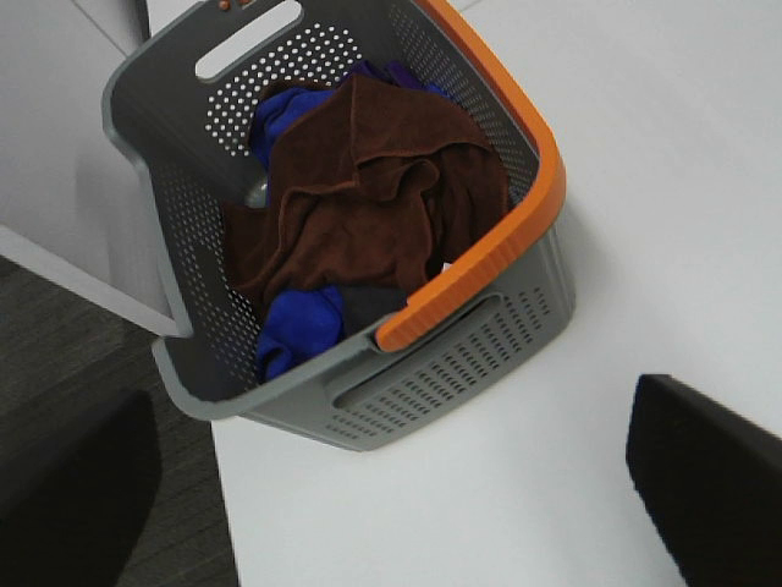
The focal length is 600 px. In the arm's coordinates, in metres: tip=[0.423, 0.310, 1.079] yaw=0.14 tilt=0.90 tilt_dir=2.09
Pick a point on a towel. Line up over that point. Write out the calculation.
Towel: at (367, 202)
Where the gripper would land: (594, 522)
Gap right in the picture ≈ -0.140 m
Gap up in the picture ≈ 0.245 m
Picture right, in the arm's axes = (cos(yaw), sin(yaw)) = (cos(0.14), sin(0.14)) = (0.990, 0.140)
Picture up, in the arm's axes = (-sin(yaw), cos(yaw)) = (-0.140, 0.990)
Move = gap right × picture right + gap up × picture up = -0.140 × (0.990, 0.140) + 0.245 × (-0.140, 0.990) = (-0.173, 0.223) m
New position = tip + move = (0.423, 0.310) + (-0.173, 0.223) = (0.250, 0.533) m
Length of the move = √((-0.173)² + 0.223²) = 0.282 m
Lined up before moving (within 0.02 m)? 0.282 ≥ 0.02, so no
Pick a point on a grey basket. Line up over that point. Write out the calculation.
Grey basket: at (452, 368)
Where the gripper would land: (594, 522)
Gap right in the picture ≈ -0.068 m
Gap up in the picture ≈ 0.091 m
Picture right, in the arm's axes = (cos(yaw), sin(yaw)) = (cos(0.14), sin(0.14)) = (0.990, 0.140)
Picture up, in the arm's axes = (-sin(yaw), cos(yaw)) = (-0.140, 0.990)
Move = gap right × picture right + gap up × picture up = -0.068 × (0.990, 0.140) + 0.091 × (-0.140, 0.990) = (-0.080, 0.081) m
New position = tip + move = (0.423, 0.310) + (-0.080, 0.081) = (0.343, 0.391) m
Length of the move = √((-0.080)² + 0.081²) = 0.114 m
Lined up before moving (within 0.02 m)? 0.114 ≥ 0.02, so no
